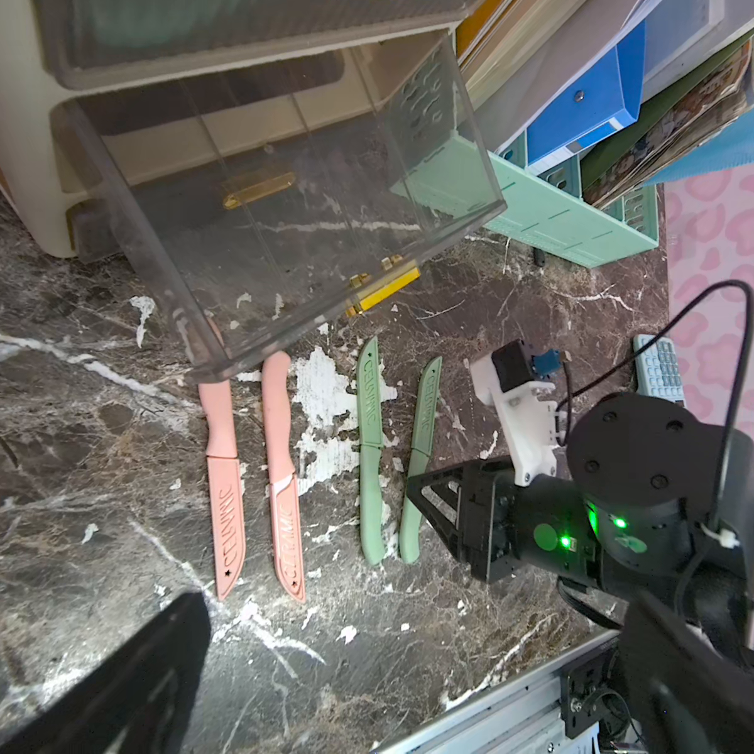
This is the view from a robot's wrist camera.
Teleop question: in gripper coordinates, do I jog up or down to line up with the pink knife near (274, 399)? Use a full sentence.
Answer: In the gripper frame, the vertical direction toward the pink knife near (274, 399) is down.
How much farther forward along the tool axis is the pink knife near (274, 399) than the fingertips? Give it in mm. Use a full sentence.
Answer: Ignoring sideways offset, the pink knife near (274, 399) is ahead of the fingertips along the gripper's pointing direction by 196 millimetres.
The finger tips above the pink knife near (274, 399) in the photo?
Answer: No.
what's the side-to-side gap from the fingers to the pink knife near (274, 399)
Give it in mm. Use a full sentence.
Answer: The off-center distance of the pink knife near (274, 399) from the gripper centerline is 98 millimetres left.
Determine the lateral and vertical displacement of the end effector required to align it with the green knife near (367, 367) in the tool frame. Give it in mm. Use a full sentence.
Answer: To center the green knife near (367, 367) on the tool axis, the gripper moves 38 millimetres left and 63 millimetres down.
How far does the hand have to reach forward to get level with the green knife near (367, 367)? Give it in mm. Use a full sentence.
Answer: Depth-wise, along the approach, the green knife near (367, 367) lies in front of the fingers by 250 millimetres.
